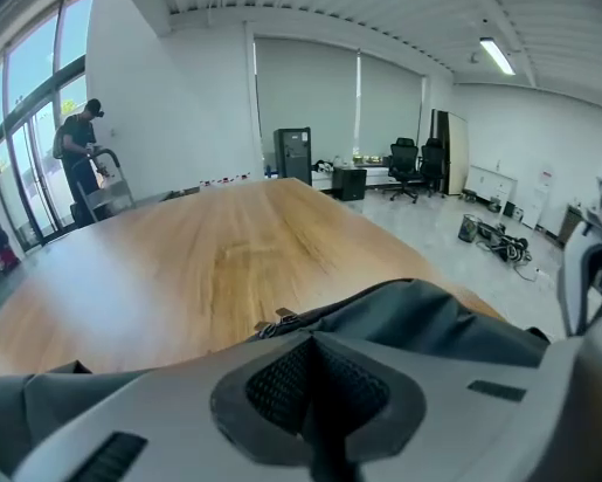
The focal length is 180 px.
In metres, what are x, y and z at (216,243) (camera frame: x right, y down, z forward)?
(-0.136, 0.004, 0.272)

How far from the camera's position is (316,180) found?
2.820 m

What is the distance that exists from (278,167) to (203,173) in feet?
3.528

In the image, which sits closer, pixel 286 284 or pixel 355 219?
pixel 286 284

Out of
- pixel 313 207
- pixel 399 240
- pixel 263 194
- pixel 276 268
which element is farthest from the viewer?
pixel 263 194

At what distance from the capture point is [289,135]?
6.277 ft

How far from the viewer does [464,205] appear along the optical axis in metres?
2.537

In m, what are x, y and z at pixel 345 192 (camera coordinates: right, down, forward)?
(0.684, -0.757, 2.633)

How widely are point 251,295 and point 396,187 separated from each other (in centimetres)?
375.8

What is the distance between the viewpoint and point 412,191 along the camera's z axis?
288.2cm

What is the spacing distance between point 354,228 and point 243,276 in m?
0.192

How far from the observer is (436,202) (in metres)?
2.602

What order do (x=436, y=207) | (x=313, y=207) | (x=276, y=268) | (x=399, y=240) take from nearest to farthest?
(x=276, y=268) < (x=399, y=240) < (x=313, y=207) < (x=436, y=207)

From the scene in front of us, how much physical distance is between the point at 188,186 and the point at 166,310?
2.701 metres

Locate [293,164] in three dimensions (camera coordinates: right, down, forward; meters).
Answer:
(-0.093, -0.960, 2.111)

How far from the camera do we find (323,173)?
279.5 cm

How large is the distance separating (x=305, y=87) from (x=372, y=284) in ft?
10.384

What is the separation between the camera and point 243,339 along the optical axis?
0.135 m

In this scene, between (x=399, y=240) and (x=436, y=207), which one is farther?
(x=436, y=207)

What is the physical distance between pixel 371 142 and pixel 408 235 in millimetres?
2234

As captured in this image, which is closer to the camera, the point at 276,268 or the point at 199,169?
the point at 276,268

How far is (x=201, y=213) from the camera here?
0.398m

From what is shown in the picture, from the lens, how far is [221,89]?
181.3cm
